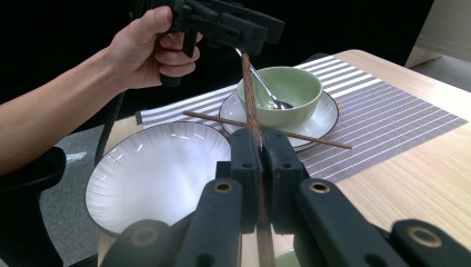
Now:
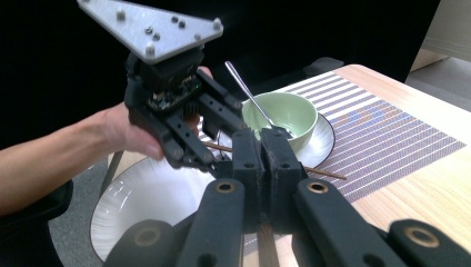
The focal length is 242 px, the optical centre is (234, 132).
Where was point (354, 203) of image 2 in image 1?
[359, 174]
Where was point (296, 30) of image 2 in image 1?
[292, 24]
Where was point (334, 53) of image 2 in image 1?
[331, 48]
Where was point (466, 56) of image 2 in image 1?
[457, 54]
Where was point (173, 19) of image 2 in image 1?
out of view
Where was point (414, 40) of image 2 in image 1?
[409, 36]
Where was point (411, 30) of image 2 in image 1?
[406, 26]
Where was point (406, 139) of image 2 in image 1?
[408, 116]
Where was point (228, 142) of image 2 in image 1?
[229, 114]
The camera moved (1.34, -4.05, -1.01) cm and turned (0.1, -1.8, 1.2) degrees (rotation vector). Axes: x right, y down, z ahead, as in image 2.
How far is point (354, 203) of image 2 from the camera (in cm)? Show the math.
In image 1: (359, 174)
Lens distortion: small
Without the rotation = (359, 174) rotated by (-0.1, 1.8, -1.2) degrees = (370, 172)
Disparity in y = 172 - 203 = -31 px
Pixels from centre = 172 - 132 = 40 px
Depth = (focal length * move down - pixels from centre * move ahead) / disparity = (242 * (-4.05) - 40 * (-1.01)) / (-31) = (-980.1 - (-40.4)) / (-31) = -939.7 / (-31) = 30.3 cm
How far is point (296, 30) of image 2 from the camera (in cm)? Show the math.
In image 1: (292, 24)
Lens distortion: small
Without the rotation = (292, 24) rotated by (-0.1, 1.8, -1.2) degrees = (298, 22)
Disparity in y = 22 - 30 = -8 px, too small to triangulate
Depth by eye ≈ 153.6 cm
